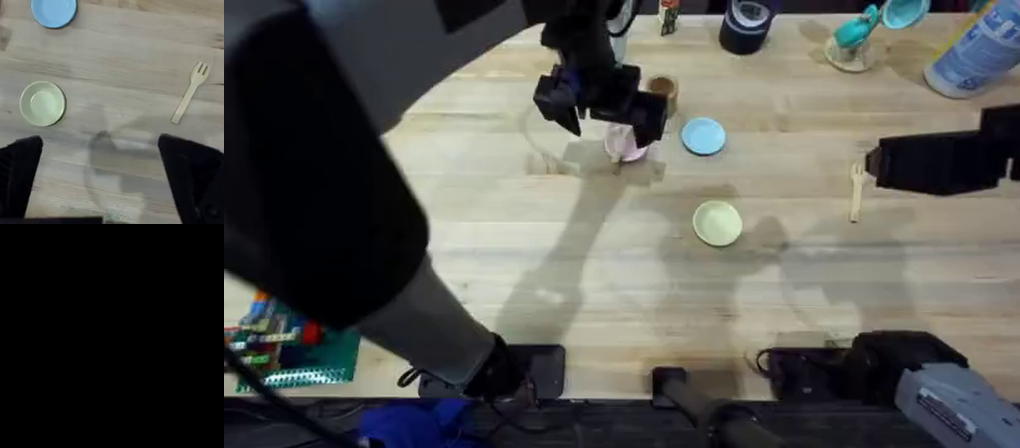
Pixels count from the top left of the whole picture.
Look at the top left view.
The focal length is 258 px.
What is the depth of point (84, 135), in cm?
45.1
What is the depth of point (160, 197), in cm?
44.0
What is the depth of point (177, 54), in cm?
44.0
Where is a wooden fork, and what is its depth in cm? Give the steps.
Pixel: (190, 92)
Opposite edges: (175, 123), (205, 63)
Span in pixels = sqrt((205 - 175)^2 + (123 - 63)^2) = 67 px
Real span ≈ 11.4 cm
Distance from the camera = focal length * real span / span in pixels = 258 * 11.4 / 67 = 43.9 cm
